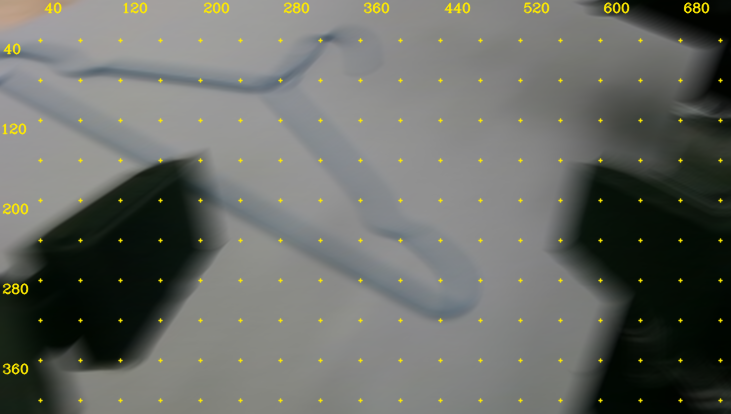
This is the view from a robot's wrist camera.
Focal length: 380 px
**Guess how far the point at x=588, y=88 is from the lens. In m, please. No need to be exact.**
0.35m

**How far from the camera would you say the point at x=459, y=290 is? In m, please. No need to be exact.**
0.23m

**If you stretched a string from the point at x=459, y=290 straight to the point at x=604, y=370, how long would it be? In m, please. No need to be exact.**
0.09m

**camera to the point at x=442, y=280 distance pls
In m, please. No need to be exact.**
0.23m

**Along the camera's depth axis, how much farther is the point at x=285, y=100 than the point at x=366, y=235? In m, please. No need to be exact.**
0.05m

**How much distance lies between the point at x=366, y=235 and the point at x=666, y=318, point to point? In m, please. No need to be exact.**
0.18m

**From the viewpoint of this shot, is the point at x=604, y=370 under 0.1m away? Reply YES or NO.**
NO

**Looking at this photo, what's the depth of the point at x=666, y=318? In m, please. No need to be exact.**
0.07m

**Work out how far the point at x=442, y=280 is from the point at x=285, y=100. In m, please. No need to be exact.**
0.18m

